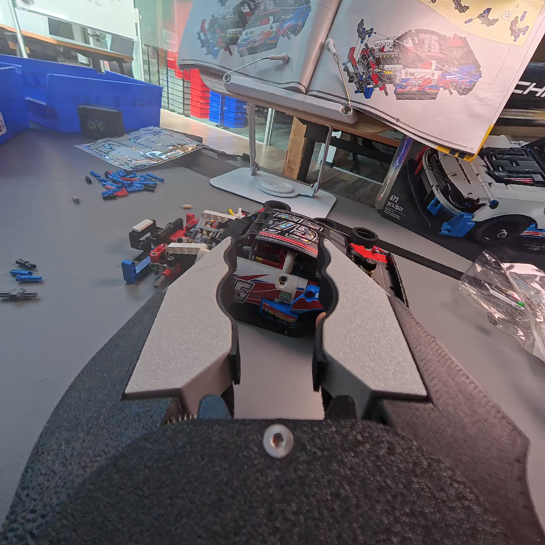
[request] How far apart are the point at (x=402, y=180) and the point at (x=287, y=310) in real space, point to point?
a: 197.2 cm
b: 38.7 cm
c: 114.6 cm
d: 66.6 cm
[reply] b
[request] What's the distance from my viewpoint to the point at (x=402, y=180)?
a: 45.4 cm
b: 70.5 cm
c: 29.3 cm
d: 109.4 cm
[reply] a
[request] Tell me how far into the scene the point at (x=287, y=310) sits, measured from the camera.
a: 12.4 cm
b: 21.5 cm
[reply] b
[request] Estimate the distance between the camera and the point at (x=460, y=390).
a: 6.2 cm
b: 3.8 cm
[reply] a
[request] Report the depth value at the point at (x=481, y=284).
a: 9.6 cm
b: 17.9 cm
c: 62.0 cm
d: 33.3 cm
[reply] d
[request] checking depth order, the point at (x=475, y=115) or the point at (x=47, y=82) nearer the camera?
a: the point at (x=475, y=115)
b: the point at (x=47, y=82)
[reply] a
